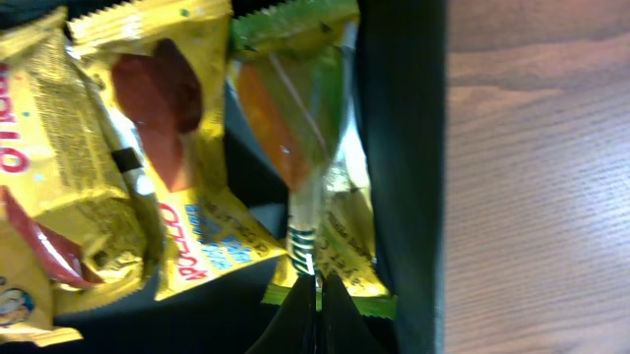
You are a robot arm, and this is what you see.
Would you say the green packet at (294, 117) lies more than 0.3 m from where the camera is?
Nope.
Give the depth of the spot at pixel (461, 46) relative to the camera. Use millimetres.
About 135 mm.
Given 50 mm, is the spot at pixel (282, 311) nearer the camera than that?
Nope.
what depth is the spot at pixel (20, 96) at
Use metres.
About 0.099 m.
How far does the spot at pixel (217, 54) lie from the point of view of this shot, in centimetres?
About 10.4 cm.
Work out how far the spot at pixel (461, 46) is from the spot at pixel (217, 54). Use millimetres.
About 101 mm.
